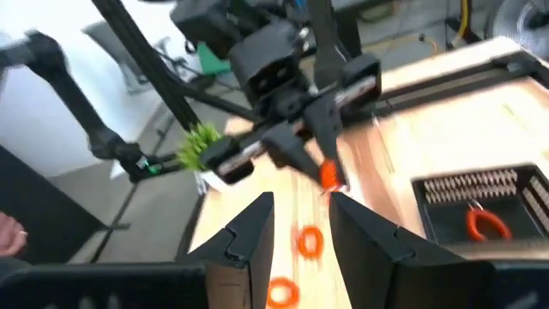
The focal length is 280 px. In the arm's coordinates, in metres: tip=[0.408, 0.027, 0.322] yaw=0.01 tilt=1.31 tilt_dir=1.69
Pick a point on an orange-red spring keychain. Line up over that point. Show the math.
Orange-red spring keychain: at (477, 214)
Where the gripper would land: below the picture
Offset right in the picture ~ 0.171 m
Offset up in the picture ~ 0.191 m
Picture right, in the arm's axes = (cos(yaw), sin(yaw)) = (cos(0.01), sin(0.01)) = (1.000, 0.010)
Picture up, in the arm's axes = (-sin(yaw), cos(yaw)) = (-0.010, 1.000)
Move = offset right * picture right + offset up * picture up = 0.171 * (1.000, 0.010) + 0.191 * (-0.010, 1.000) = (0.169, 0.193) m
Target = tip + move = (0.408, 0.027) + (0.169, 0.193) = (0.577, 0.220) m
Distance to move = sqrt(0.169**2 + 0.193**2) = 0.257 m
Lined up to begin with (within 0.02 m)? 0.257 >= 0.02, so no
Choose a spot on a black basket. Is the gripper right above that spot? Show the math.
Black basket: at (509, 189)
Where the gripper would land: below the picture
Offset right in the picture ~ 0.226 m
Offset up in the picture ~ 0.215 m
Picture right, in the arm's axes = (cos(yaw), sin(yaw)) = (cos(0.01), sin(0.01)) = (1.000, 0.010)
Picture up, in the arm's axes = (-sin(yaw), cos(yaw)) = (-0.010, 1.000)
Move = offset right * picture right + offset up * picture up = 0.226 * (1.000, 0.010) + 0.215 * (-0.010, 1.000) = (0.224, 0.217) m
Target = tip + move = (0.408, 0.027) + (0.224, 0.217) = (0.632, 0.244) m
Distance to move = sqrt(0.224**2 + 0.217**2) = 0.312 m
Lined up (within 0.02 m)? 0.312 >= 0.02, so no
